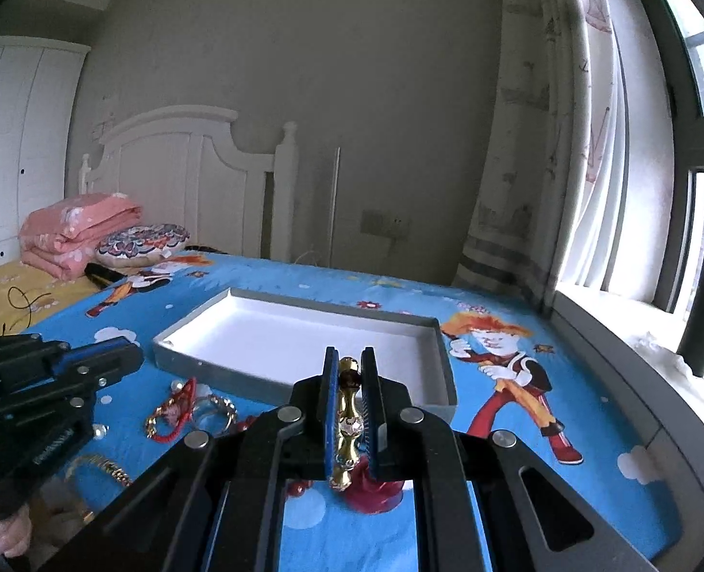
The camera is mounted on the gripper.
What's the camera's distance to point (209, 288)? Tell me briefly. Measured from the camera, point (209, 288) is 47.7 cm away.
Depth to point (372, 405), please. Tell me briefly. The range from the camera to point (372, 405) is 7.7 cm.
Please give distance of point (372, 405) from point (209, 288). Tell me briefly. The direct distance between point (372, 405) and point (209, 288) works out to 47.4 cm.
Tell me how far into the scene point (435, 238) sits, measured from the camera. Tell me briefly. Measured from the camera, point (435, 238) is 103.8 cm away.
